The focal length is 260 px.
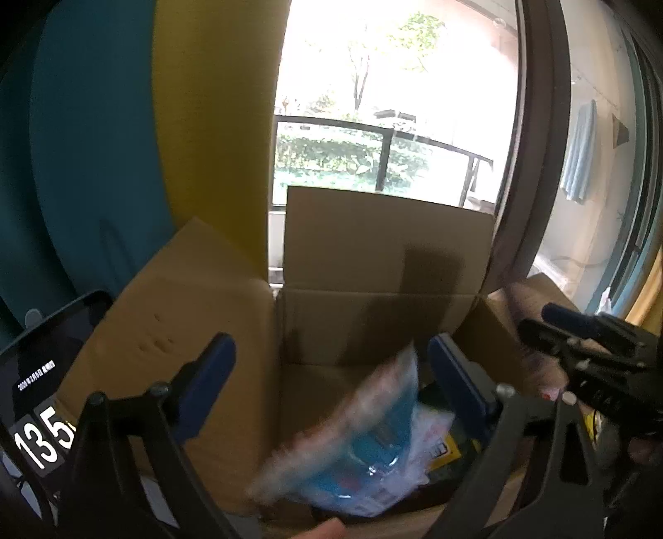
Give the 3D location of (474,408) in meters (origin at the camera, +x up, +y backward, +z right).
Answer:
(-0.047, -0.066, 0.049)

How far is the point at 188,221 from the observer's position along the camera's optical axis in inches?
7.02

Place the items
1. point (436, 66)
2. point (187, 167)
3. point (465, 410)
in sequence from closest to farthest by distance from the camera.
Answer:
point (465, 410) → point (187, 167) → point (436, 66)

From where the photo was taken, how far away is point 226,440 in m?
0.108

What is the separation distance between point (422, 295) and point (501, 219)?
0.574ft

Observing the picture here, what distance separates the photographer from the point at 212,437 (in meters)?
0.102

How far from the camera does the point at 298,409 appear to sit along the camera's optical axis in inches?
10.82

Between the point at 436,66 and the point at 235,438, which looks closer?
the point at 235,438

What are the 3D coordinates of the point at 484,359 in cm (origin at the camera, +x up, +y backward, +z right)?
(-11.9, -27.1, 20.3)

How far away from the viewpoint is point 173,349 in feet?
0.383

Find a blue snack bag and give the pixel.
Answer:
(365, 440)

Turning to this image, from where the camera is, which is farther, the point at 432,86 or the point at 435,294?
the point at 432,86

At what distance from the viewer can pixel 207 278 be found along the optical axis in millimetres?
177

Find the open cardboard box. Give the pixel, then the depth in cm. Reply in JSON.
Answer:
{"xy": [373, 315], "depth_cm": 30.2}

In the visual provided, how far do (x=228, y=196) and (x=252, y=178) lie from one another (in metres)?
0.023

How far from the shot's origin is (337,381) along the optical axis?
32.0cm

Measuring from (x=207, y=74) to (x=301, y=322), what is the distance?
0.266 metres

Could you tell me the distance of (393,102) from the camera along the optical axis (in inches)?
57.00

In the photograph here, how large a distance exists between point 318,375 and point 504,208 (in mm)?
358
